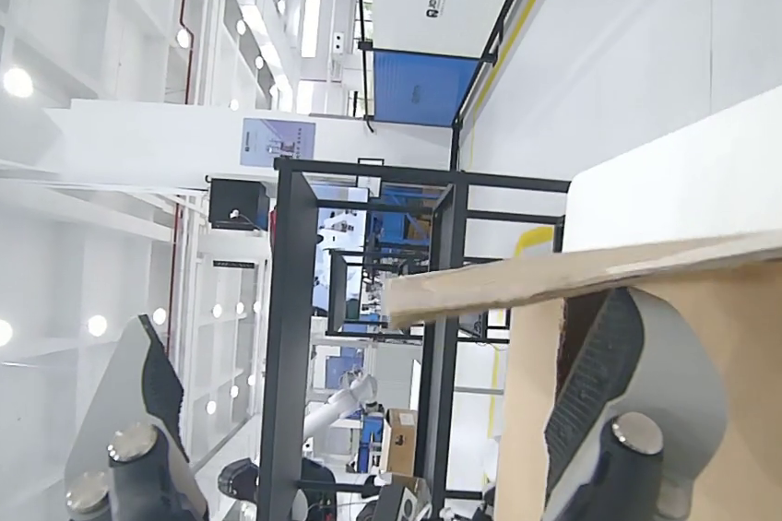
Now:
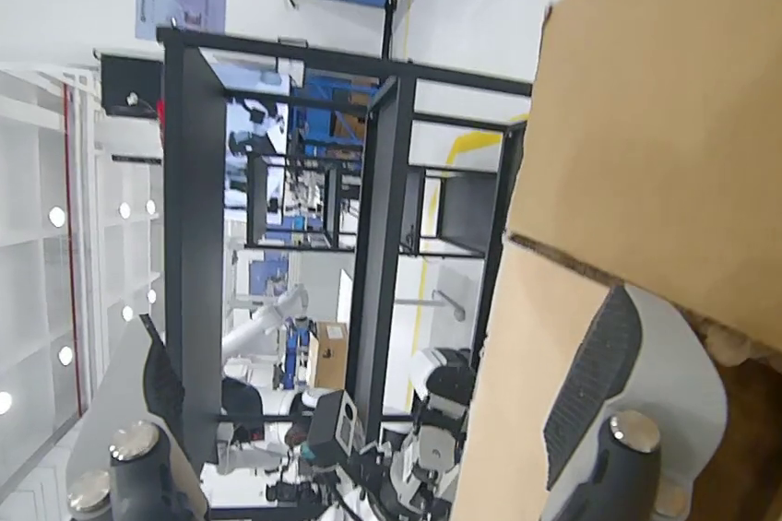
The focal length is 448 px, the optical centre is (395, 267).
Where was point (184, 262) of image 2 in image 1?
[281, 338]
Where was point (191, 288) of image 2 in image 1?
[284, 361]
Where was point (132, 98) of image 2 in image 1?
[234, 213]
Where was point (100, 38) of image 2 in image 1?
[210, 165]
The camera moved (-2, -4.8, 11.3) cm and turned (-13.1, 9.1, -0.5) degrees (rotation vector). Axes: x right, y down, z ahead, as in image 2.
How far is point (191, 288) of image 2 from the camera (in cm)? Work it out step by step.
Same point in image 1: (284, 361)
Lens distortion: small
With the camera's turn undone = (284, 361) rotated by (13.1, -9.1, 0.5) degrees = (207, 258)
Shift in y = 258 - 288 = -30 px
Pixels from centre = 258 - 267 = -9 px
Depth = (focal length * move down - pixels from centre * move ahead) / shift = (448 * (-4.8) - (-9) * 11.3) / (-30) = (-2150.4 - (-101.7)) / (-30) = -2048.7 / (-30) = 68.3 cm
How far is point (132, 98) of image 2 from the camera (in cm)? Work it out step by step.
Same point in image 1: (234, 213)
Lens distortion: small
With the camera's turn undone = (234, 213) rotated by (13.1, -9.1, 0.5) degrees = (136, 93)
Shift in y = 93 - 98 = -5 px, too small to triangulate
Depth by eye ≈ 277.8 cm
